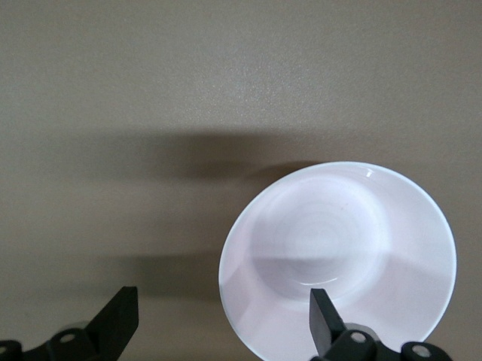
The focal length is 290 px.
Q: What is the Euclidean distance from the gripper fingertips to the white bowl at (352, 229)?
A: 8.7cm
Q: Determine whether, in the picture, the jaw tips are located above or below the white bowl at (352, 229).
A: below
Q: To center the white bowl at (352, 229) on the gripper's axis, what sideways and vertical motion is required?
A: 7.8cm right, then 3.2cm up
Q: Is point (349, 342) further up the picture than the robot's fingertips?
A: no
